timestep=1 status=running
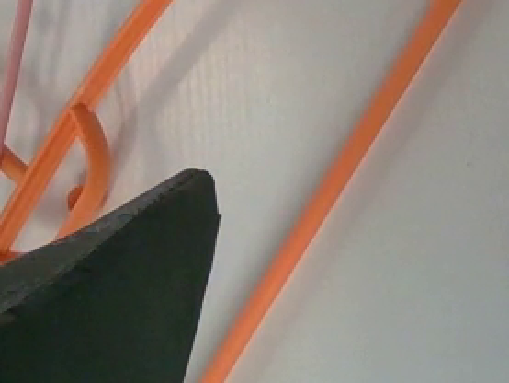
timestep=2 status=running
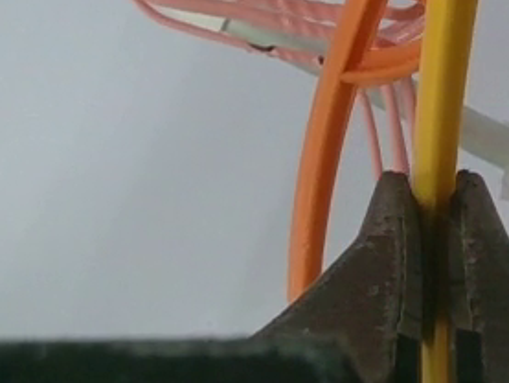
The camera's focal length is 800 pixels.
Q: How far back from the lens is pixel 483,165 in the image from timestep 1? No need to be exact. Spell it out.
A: twenty-two centimetres
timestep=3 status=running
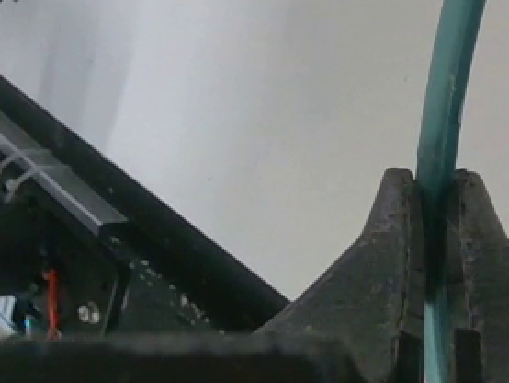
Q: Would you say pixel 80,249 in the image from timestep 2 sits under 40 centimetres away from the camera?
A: no
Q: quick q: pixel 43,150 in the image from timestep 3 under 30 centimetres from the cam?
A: no
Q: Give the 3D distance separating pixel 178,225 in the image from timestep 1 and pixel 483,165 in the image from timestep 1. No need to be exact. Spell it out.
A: twelve centimetres
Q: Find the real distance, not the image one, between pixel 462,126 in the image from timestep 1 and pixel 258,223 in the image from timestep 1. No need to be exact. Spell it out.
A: seven centimetres
